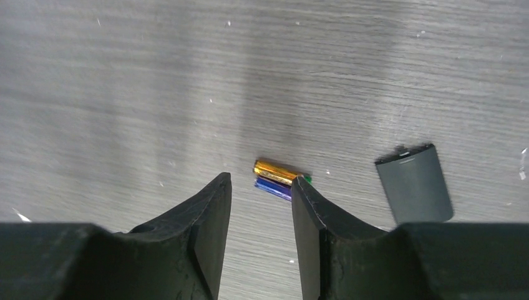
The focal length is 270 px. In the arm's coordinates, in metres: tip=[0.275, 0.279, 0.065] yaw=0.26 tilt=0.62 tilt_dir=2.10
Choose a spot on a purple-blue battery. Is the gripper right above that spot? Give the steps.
Purple-blue battery: pixel (278, 189)
Where the gripper would land: (275, 153)
Offset right in the picture ≈ 0.004 m
Offset up in the picture ≈ -0.025 m
Picture right, in the arm's axes = (cos(yaw), sin(yaw)) = (cos(0.26), sin(0.26)) = (0.966, 0.257)
Picture up, in the arm's axes = (-sin(yaw), cos(yaw)) = (-0.257, 0.966)
Move = offset right × picture right + offset up × picture up = 0.004 × (0.966, 0.257) + (-0.025) × (-0.257, 0.966) = (0.010, -0.023) m
Target = tip + move = (0.275, 0.279) + (0.010, -0.023) = (0.285, 0.256) m
Length of the move = √(0.010² + (-0.023)²) = 0.025 m
Lined up (within 0.02 m)? 0.025 ≥ 0.02, so no
